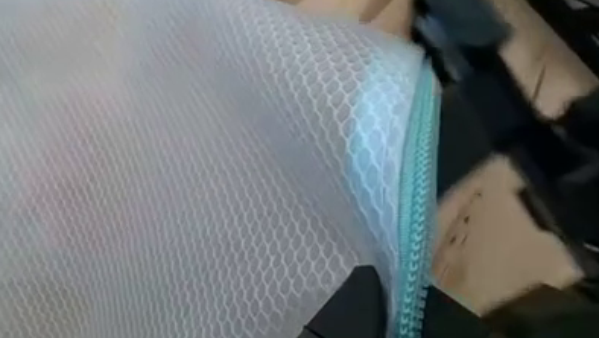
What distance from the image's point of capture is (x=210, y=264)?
0.475 ft

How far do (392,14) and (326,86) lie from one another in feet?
0.88

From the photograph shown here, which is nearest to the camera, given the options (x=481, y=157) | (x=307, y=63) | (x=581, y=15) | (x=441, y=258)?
(x=307, y=63)

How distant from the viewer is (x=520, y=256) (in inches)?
13.05

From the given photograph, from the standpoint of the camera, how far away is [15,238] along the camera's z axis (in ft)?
0.57

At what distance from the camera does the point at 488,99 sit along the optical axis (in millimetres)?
162

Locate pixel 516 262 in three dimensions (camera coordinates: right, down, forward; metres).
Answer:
(0.150, 0.065, 0.327)

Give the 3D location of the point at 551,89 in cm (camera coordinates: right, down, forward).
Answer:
(22.5, -7.2, 42.8)

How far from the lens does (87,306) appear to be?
0.16 meters

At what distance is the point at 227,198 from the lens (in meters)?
0.15

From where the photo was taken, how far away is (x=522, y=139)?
6.39 inches

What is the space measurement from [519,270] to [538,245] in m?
0.03

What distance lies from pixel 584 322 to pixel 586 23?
1.294ft

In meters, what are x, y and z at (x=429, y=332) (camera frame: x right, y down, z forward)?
(0.020, 0.025, 0.072)

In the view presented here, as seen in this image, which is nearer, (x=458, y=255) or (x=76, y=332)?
(x=76, y=332)

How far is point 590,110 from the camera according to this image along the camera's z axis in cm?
14.9

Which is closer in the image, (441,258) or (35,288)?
(35,288)

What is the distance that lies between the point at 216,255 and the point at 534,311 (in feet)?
0.35

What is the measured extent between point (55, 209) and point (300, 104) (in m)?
0.10

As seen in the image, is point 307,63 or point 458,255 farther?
point 458,255

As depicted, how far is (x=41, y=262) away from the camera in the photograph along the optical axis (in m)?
0.17

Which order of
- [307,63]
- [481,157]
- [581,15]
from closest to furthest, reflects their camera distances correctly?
[307,63]
[481,157]
[581,15]

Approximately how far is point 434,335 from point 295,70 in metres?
0.09
